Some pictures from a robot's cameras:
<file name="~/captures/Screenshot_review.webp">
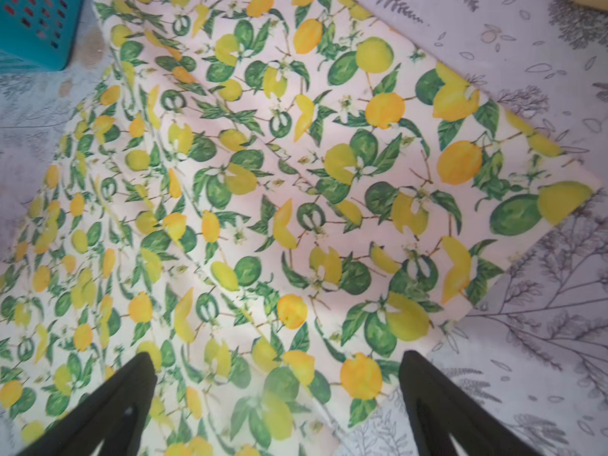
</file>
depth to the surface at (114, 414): 6.9 centimetres.
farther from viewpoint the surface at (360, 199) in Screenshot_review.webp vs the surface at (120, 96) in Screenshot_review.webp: The surface at (120, 96) in Screenshot_review.webp.
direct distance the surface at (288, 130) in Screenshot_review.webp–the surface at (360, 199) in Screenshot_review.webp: 7.1 centimetres.
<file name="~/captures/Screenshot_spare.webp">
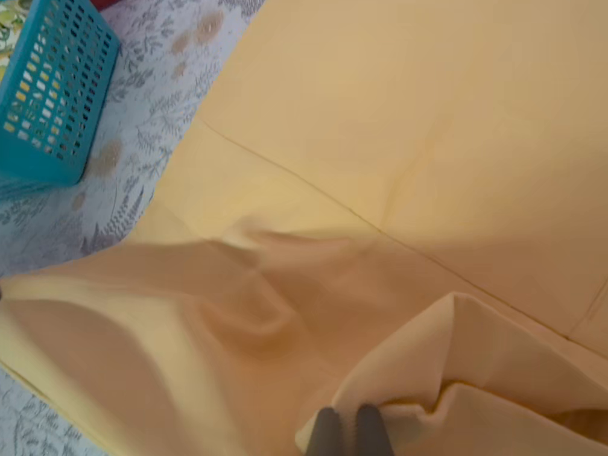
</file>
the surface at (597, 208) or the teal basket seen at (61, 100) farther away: The teal basket seen at (61, 100).
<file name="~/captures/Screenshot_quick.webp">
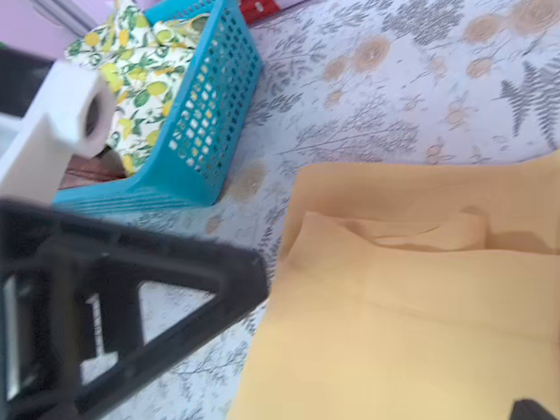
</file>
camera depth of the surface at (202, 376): 38.1 centimetres.
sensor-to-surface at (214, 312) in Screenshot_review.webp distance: 18.9 centimetres.
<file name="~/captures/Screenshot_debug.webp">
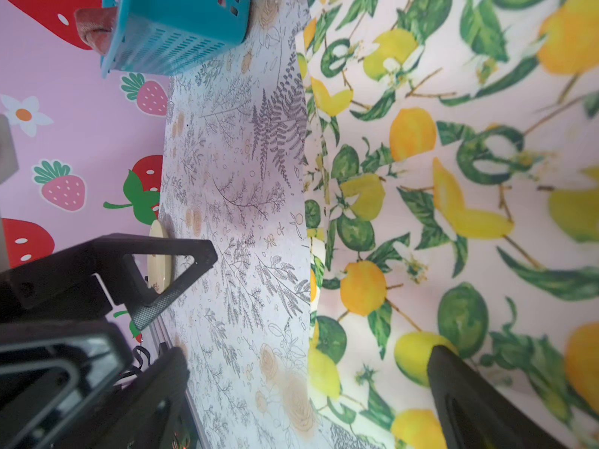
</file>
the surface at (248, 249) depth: 25.0 centimetres.
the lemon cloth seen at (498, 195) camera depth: 8.0 centimetres.
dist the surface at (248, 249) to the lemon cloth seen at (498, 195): 20.7 centimetres.
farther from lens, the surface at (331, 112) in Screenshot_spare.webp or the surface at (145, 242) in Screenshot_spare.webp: The surface at (145, 242) in Screenshot_spare.webp.
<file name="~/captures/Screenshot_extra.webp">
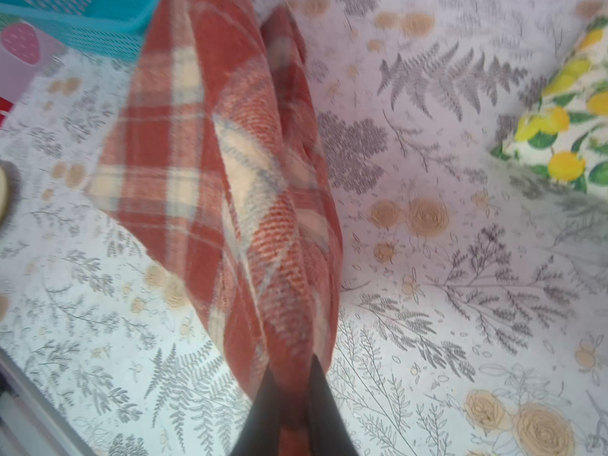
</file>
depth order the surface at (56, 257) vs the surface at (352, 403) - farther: The surface at (56, 257).
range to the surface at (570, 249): 24.6 centimetres.
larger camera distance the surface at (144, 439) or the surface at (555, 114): The surface at (144, 439).
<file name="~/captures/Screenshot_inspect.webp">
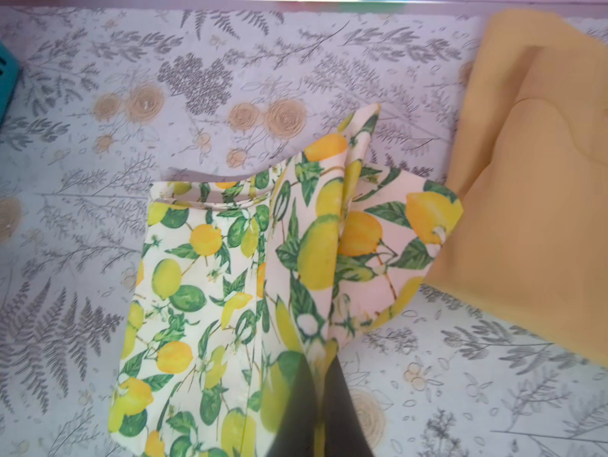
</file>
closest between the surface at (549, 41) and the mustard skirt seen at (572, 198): The mustard skirt seen at (572, 198).
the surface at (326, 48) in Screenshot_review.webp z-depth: 18.6 centimetres.
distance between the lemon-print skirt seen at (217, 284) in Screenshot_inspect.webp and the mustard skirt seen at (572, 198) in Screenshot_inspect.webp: 24.8 centimetres.
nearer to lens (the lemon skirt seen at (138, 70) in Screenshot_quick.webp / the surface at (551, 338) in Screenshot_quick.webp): The surface at (551, 338) in Screenshot_quick.webp.
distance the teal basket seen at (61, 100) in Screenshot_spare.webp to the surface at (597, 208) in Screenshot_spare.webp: 49.7 centimetres.
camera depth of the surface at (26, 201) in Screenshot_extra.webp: 40.3 centimetres.
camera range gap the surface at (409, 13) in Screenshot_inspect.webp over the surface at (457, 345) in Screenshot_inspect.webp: 5.5 centimetres.
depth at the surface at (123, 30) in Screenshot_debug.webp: 19.1 centimetres.
